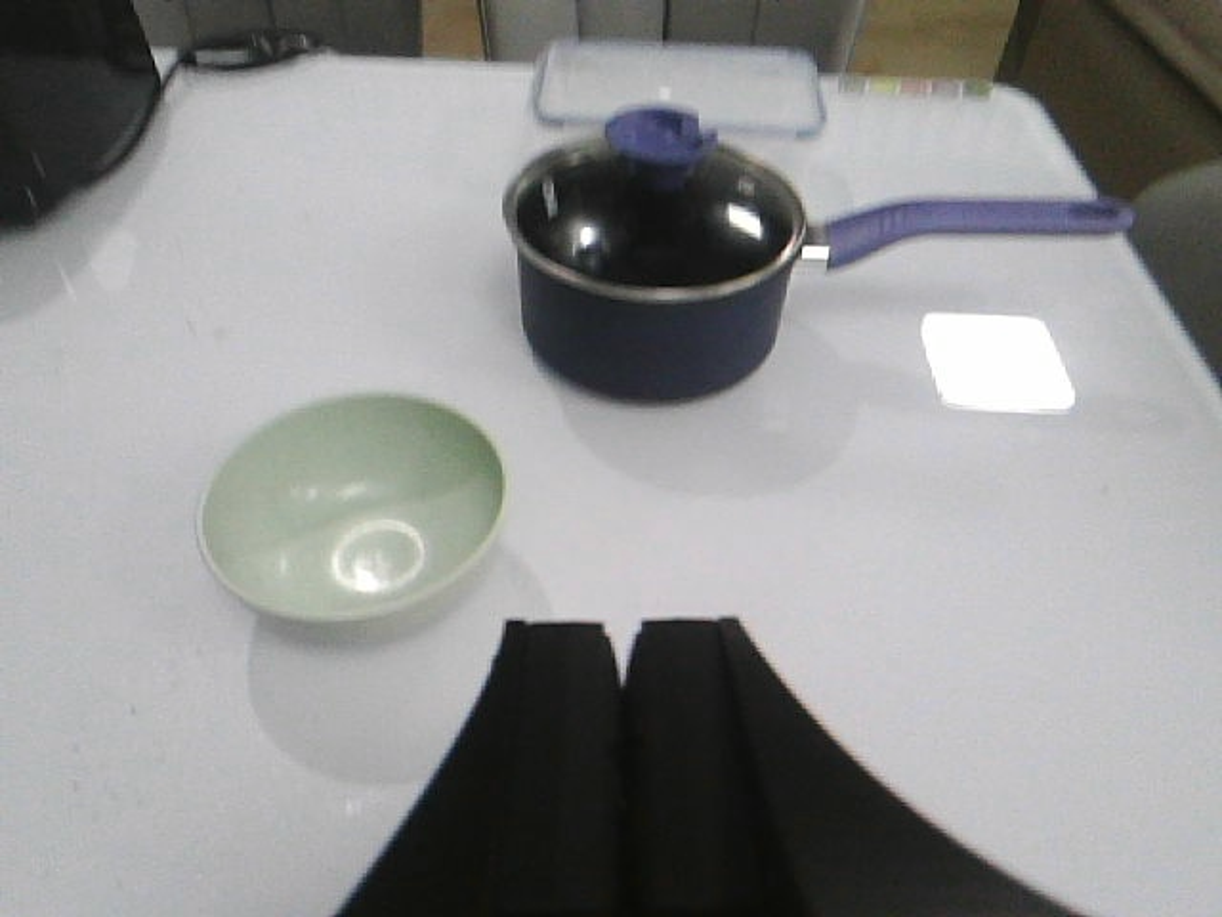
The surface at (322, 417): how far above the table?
~1.8 inches
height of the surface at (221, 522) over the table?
~1.7 inches
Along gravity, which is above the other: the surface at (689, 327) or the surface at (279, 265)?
The surface at (689, 327)
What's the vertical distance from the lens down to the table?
~14.9 inches
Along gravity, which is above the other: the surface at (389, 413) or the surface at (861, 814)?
The surface at (861, 814)
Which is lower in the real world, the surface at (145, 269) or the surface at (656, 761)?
The surface at (145, 269)
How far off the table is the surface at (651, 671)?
~11.3 inches
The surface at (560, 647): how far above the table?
~11.3 inches
